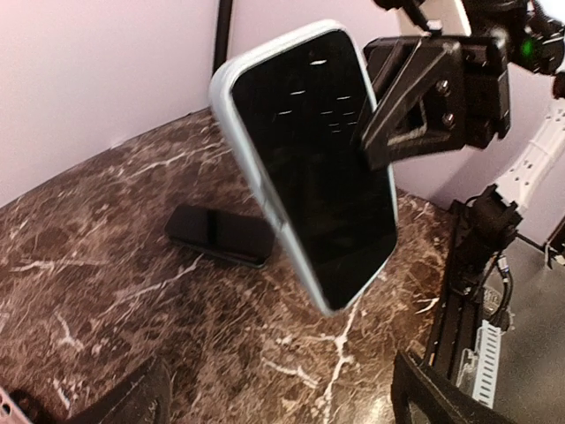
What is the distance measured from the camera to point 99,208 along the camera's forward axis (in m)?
0.45

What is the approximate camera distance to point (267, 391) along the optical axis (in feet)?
0.93

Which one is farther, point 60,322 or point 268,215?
point 60,322

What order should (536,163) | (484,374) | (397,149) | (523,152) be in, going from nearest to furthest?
(397,149) < (484,374) < (536,163) < (523,152)

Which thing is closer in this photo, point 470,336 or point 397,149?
point 397,149

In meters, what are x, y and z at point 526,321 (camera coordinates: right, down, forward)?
(0.440, 0.190, 0.379)

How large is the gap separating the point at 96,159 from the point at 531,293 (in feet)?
3.06

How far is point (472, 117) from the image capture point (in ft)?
0.50

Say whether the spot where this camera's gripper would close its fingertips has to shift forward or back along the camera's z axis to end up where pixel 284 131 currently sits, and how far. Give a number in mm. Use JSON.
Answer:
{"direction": "forward", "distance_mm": 22}

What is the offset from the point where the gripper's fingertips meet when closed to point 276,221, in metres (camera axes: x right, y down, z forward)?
(-0.002, -0.051, 0.035)

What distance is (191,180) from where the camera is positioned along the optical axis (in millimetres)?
550

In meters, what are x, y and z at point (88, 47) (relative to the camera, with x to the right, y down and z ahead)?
(-0.372, -0.330, 0.461)

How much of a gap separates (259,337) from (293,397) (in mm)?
82

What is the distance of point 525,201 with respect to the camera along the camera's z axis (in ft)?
1.14

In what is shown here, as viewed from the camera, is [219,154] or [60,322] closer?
[60,322]

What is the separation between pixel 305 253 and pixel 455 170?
625mm

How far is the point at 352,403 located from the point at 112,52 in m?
0.73

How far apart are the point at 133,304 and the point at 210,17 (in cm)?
73.9

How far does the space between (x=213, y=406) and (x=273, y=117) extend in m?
0.29

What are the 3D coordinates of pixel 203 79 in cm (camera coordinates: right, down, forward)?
(-20.8, -38.7, 80.1)

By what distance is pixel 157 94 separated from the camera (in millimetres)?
685

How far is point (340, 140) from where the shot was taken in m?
0.13

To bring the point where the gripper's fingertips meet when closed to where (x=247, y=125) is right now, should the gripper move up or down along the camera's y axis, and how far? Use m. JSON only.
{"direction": "up", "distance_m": 0.085}

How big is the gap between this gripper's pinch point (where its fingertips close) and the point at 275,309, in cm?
28.4

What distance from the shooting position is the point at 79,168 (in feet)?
1.74

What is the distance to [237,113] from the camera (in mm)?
101

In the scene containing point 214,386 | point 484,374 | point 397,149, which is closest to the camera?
point 397,149
